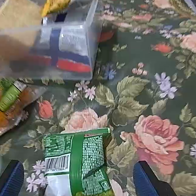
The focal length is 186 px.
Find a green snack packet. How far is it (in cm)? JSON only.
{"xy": [80, 168], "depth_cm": 12.8}
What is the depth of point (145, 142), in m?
0.152
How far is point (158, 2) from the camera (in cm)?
36.3
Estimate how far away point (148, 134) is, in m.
0.156
